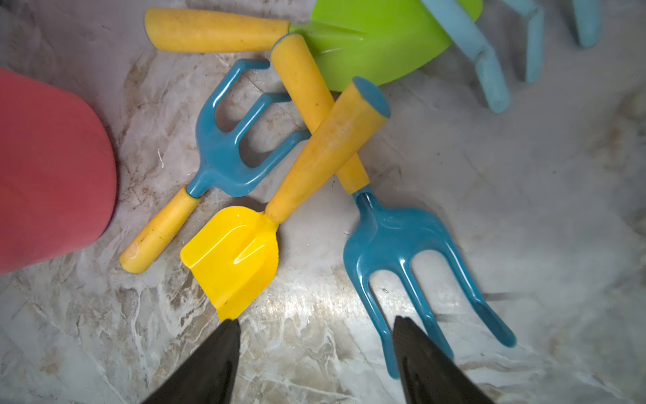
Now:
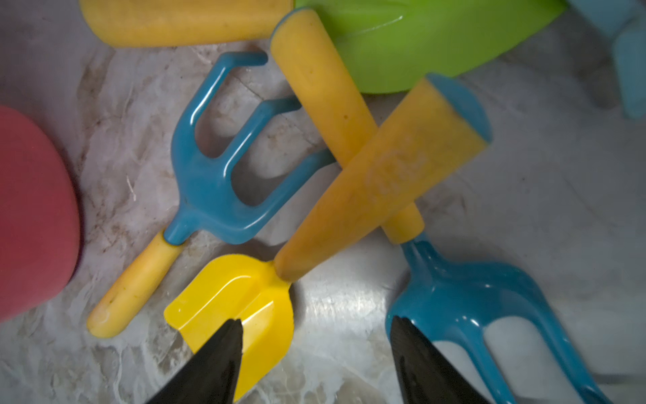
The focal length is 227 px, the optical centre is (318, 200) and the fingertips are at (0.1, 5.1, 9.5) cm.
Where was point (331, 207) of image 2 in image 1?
[304, 159]
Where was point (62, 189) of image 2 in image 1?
[106, 156]
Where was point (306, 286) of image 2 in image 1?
[289, 233]
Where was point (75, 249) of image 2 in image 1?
[110, 206]
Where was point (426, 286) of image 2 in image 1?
[372, 227]
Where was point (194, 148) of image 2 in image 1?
[214, 124]
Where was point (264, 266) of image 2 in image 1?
[258, 215]
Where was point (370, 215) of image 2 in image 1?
[325, 162]
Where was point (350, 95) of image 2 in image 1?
[321, 90]
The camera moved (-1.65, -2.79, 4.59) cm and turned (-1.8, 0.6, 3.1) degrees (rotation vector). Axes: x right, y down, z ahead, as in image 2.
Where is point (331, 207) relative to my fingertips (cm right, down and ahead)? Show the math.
In image 1: (304, 159)
Lens distortion: small, but non-square pixels can throw off triangulation
Depth ~ 8.4 cm
Right of the camera = (x - centre x) * depth / focal length = (331 - 318) * 8.4 / 227 = 0.5 cm
Down from the camera = (y - centre y) * depth / focal length = (207 - 200) * 8.4 / 227 = 0.3 cm
From the fingertips = (right, down, depth) - fingertips = (0.5, 0.3, 8.4) - (0.1, 5.1, 9.5) = (0.4, -4.8, -1.1) cm
Would closing now pinch that exact spot? no
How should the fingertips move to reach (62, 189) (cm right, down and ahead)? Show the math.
In image 1: (106, 156)
Lens distortion: small
With the camera's turn undone = (106, 156) rotated by (1.8, -0.6, -3.1) degrees = (98, 160)
Disparity in x = 98 - 62 = 36 px
Pixels from centre = 98 - 318 = -220 px
Depth = (focal length * move right - pixels from centre * move ahead) / disparity = (227 * (-1.65) - (-220) * 4.59) / 36 = (-374.55 - (-1009.8)) / 36 = 635.25 / 36 = 17.6 cm
Right of the camera = (x - centre x) * depth / focal length = (62 - 318) * 17.6 / 227 = -19.8 cm
Down from the camera = (y - centre y) * depth / focal length = (189 - 200) * 17.6 / 227 = -0.9 cm
From the fingertips = (right, down, depth) - fingertips = (-19.8, -0.9, 17.6) - (0.1, 5.1, 9.5) = (-19.9, -6.0, 8.1) cm
Would closing now pinch that exact spot? no
